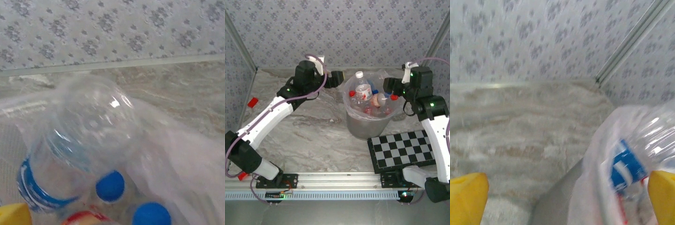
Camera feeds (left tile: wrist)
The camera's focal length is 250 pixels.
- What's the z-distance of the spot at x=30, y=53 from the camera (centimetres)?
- Depth: 66.6 centimeters.
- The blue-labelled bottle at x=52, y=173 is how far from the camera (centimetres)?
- I'd estimate 20.5 centimeters.
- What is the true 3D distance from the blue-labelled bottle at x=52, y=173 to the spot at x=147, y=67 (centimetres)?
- My estimate is 44.3 centimeters.
